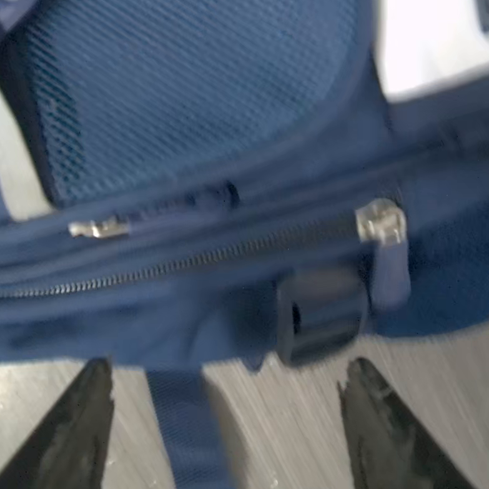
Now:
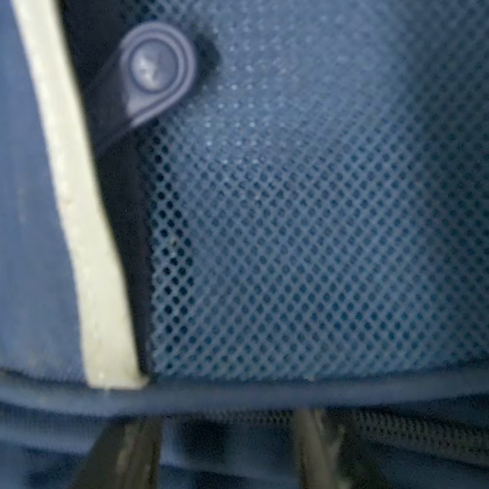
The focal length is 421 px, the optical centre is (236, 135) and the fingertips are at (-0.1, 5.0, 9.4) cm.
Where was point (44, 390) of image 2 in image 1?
out of view
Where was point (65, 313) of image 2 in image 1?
out of view
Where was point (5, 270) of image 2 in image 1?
out of view
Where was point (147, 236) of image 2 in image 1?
[35, 107]
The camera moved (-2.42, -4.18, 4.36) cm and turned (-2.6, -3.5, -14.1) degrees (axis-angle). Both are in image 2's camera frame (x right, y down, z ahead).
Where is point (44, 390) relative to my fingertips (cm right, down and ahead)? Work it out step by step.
Same point in image 1: out of view, so can't triangulate
Depth ≈ 7.8 cm
Right of the camera ≈ -3.6 cm
Down from the camera ≈ 4.4 cm
From the fingertips = (right, down, depth) − fingertips = (-3.6, 4.4, 7.8) − (-0.1, 5.0, 9.4) = (-3.5, -0.6, -1.6) cm
Is that point where the fingertips would close? maybe
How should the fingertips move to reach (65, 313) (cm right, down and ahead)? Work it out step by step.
Same point in image 1: out of view, so can't triangulate
Depth ≈ 7.4 cm
Right of the camera ≈ -3.0 cm
Down from the camera ≈ 2.9 cm
From the fingertips = (right, down, depth) − fingertips = (-3.0, 2.9, 7.4) − (-0.1, 5.0, 9.4) = (-2.9, -2.1, -2.0) cm
Is that point where the fingertips would close? no
